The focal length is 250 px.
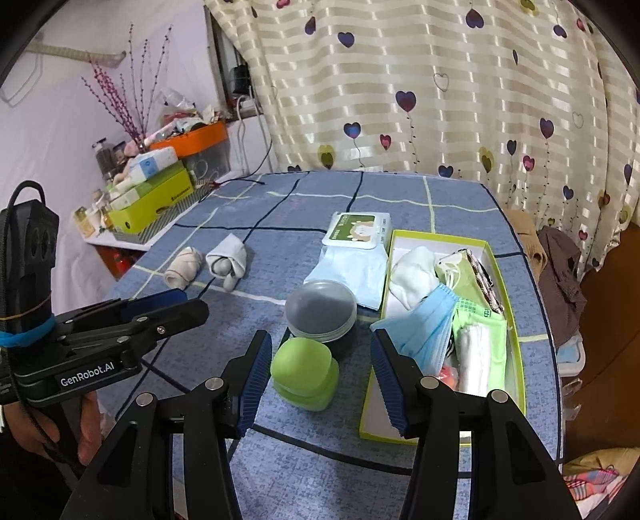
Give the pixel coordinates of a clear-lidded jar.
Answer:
(320, 308)

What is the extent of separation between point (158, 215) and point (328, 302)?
65.2cm

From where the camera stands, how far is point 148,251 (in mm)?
487

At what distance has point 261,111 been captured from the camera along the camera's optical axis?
2.331 feet

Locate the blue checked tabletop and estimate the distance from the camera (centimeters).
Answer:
[452,192], 49.9 centimeters

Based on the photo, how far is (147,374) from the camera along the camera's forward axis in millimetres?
248

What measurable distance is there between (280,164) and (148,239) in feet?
1.47

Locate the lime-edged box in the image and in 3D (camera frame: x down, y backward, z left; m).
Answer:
[512,337], at (0.070, -0.198, -0.207)

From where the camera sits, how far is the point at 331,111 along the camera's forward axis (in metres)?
0.57

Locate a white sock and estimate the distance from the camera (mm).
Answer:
(414,276), 267 mm

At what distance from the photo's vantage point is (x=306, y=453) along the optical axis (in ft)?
0.58

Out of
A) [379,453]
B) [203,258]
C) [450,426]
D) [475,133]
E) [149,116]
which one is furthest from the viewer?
[149,116]

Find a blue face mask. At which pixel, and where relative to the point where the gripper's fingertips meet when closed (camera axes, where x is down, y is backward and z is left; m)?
(424, 324), offset (0.008, -0.063, -0.088)

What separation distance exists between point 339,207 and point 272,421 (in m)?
0.41

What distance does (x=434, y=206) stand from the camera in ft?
1.52

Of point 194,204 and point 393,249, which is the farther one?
point 194,204

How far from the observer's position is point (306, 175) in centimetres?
64.8

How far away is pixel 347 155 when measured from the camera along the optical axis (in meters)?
0.63

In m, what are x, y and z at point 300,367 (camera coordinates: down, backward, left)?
(0.077, -0.187, 0.015)

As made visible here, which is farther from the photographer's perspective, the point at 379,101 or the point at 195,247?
the point at 379,101

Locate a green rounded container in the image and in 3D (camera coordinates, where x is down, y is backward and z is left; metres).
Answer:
(304, 374), at (0.081, -0.182, 0.012)

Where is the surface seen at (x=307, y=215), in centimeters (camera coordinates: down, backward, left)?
(-11.2, -48.1, 2.3)

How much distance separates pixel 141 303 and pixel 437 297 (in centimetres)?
25.5
